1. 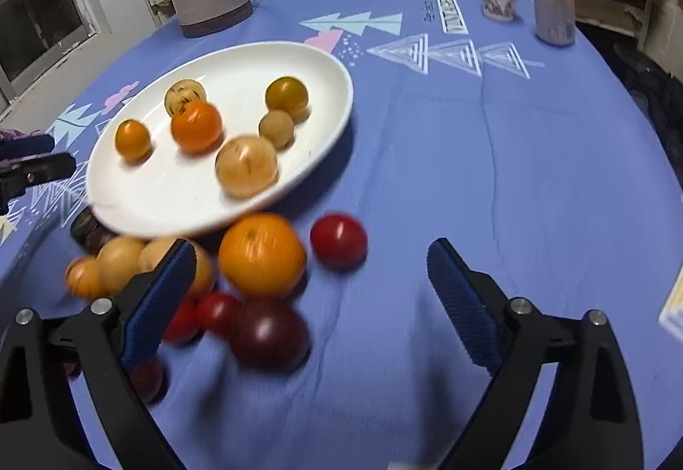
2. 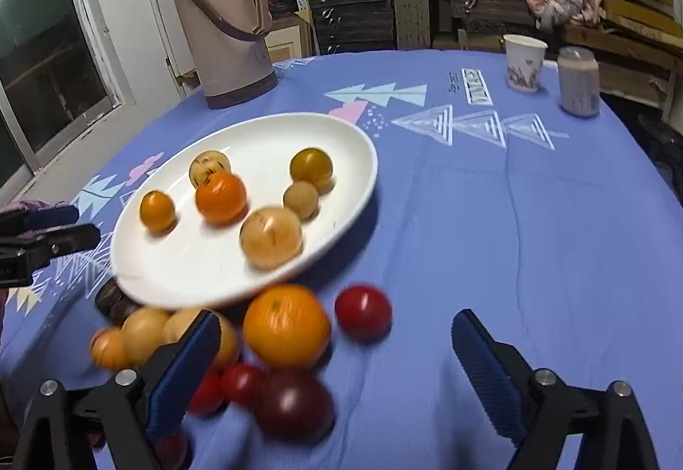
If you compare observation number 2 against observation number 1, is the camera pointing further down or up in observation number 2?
Up
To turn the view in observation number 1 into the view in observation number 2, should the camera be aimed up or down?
Up
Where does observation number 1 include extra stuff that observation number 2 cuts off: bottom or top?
Bottom
